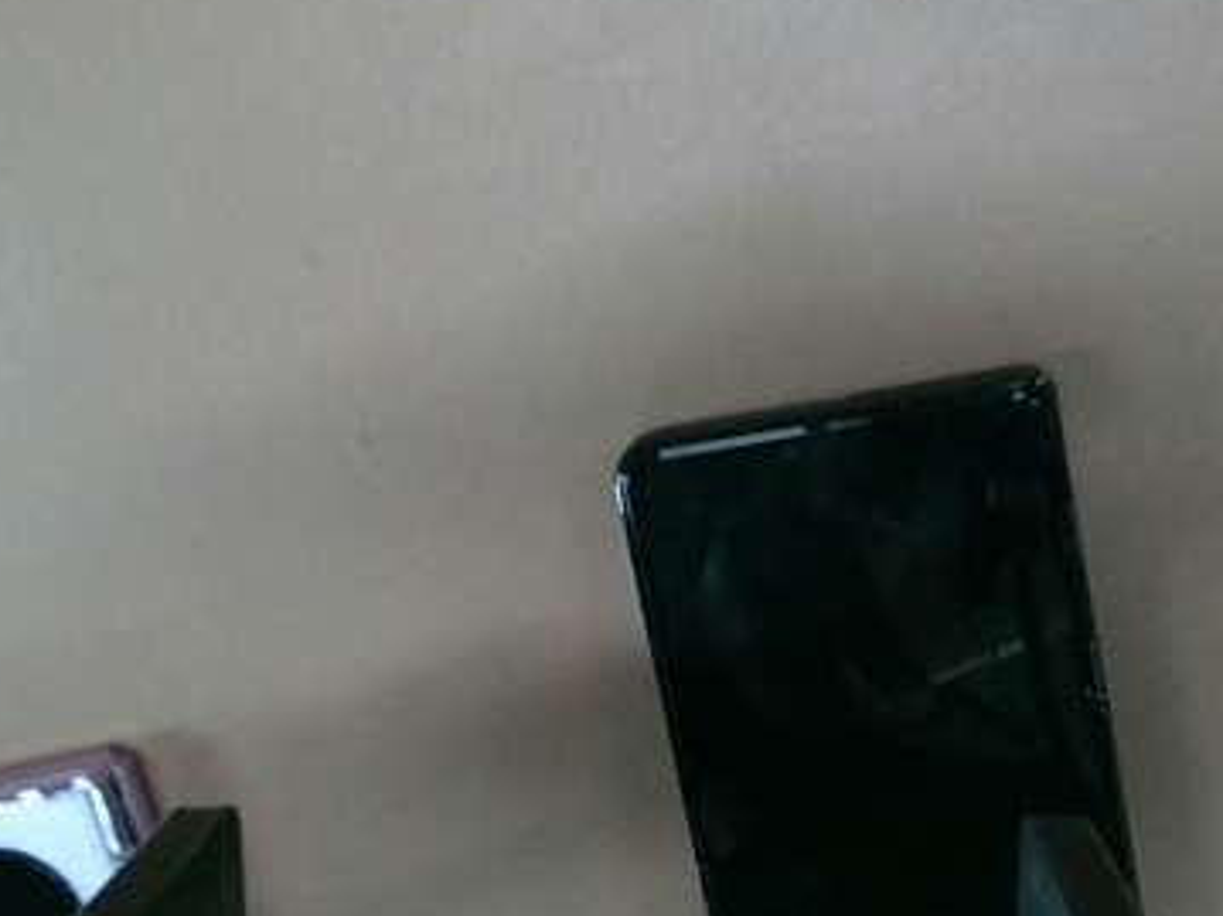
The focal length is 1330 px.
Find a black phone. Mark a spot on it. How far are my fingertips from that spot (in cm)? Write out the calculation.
Where the fingertips would meet: pixel (636, 844), depth ≈ 16.4 cm
Black phone: pixel (856, 566), depth ≈ 20.9 cm
Forward = object depth − fingertip depth = 20.9 − 16.4 = 4.5 cm
Right of the fingertips ≈ 3.2 cm
Down from the fingertips ≈ -2.7 cm
Distance = √(forward² + right² + down²) = √(4.5² + 3.2² + (-2.7)²) = 6.1 cm
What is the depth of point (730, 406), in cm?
21.9
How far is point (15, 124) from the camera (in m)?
0.22
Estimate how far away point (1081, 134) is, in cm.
20.7
